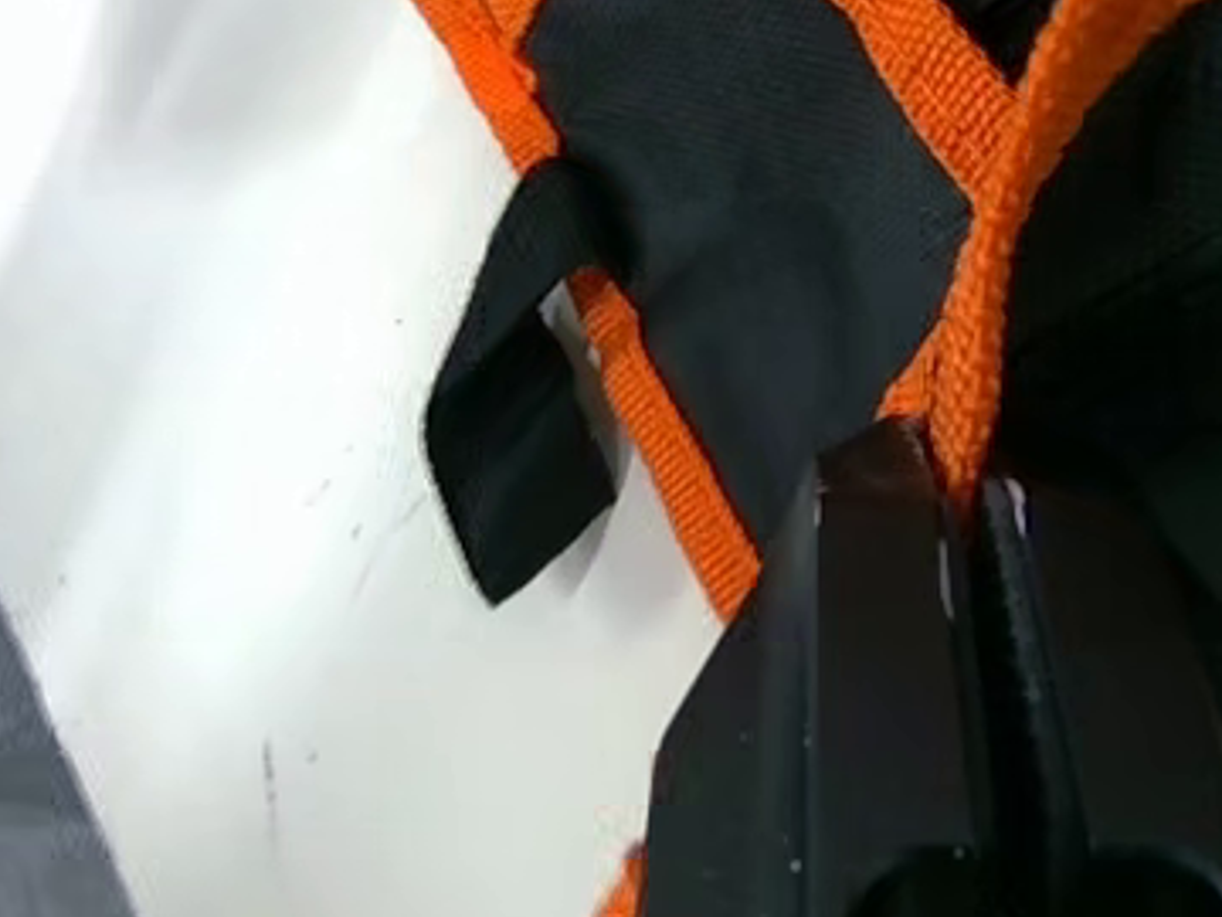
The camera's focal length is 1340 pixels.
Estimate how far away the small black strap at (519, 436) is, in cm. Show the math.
Real size ≈ 5.2 cm
Endpoints: (519, 185), (519, 585)
Apparent size = 585 - 185 = 400 px
Depth = focal length · real size / apparent size = 1340 · 5.2 / 400 = 17.4 cm
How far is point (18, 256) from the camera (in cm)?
29.3
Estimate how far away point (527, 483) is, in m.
0.169
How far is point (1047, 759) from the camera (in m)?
0.063
